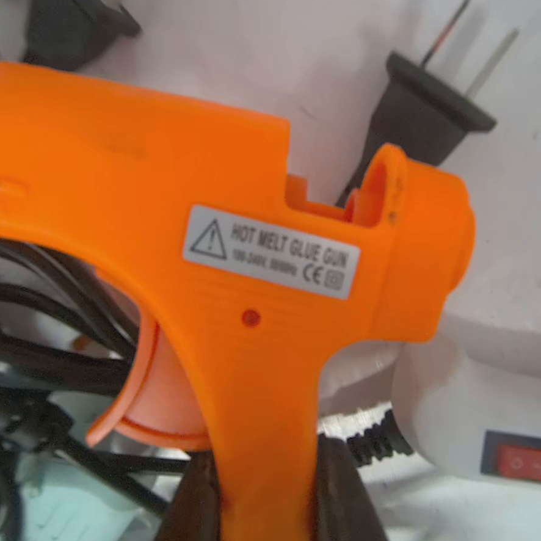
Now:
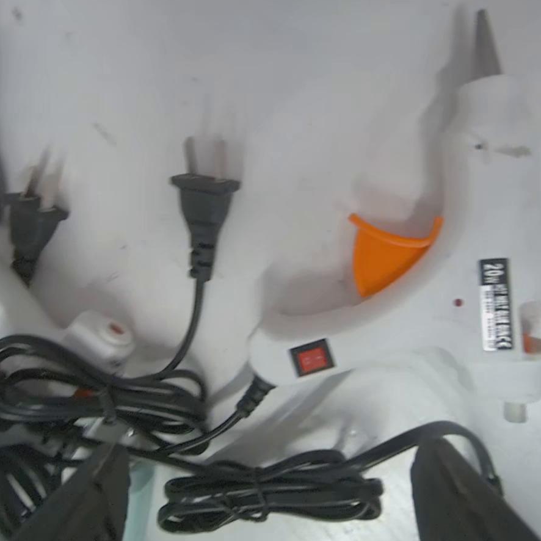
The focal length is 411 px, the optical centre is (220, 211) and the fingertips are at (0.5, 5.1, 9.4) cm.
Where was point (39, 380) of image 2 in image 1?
[23, 307]
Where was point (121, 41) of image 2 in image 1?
out of view
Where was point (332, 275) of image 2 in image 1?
out of view
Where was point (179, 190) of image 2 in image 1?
[388, 83]
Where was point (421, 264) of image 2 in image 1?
out of view
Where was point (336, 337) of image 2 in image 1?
out of view
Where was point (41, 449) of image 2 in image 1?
[1, 434]
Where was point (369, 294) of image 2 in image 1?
out of view
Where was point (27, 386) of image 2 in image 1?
[0, 315]
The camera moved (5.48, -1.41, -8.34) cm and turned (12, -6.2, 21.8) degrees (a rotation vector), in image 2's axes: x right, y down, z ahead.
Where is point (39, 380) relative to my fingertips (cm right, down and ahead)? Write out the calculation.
Match in image 1: (23, 307)
Lens distortion: small
With the camera's turn undone = (23, 307) rotated by (-12, 6.2, -21.8) degrees = (127, 460)
Parallax in x = 127 - 39 = 88 px
Pixels from centre = 127 - 220 = -93 px
Depth = (focal length * move right - pixels from centre * move ahead) / parallax = (411 * 5.48 - (-93) * (-8.34)) / 88 = (2252.28 - 775.62) / 88 = 1476.66 / 88 = 16.8 cm
Right of the camera ≈ -7.4 cm
Down from the camera ≈ 6.4 cm
Offset = (right, down, depth) - fingertips = (-7.4, 6.4, 16.8) - (0.5, 5.1, 9.4) = (-7.9, 1.3, 7.4) cm
Between the fingers? no
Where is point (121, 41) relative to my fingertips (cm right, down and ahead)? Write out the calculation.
Match in image 1: out of view, so can't triangulate
Depth ≈ 19.3 cm
Right of the camera ≈ -4.7 cm
Down from the camera ≈ -7.5 cm
Offset = (right, down, depth) - fingertips = (-4.7, -7.5, 19.3) - (0.5, 5.1, 9.4) = (-5.2, -12.6, 9.9) cm
Between the fingers? no
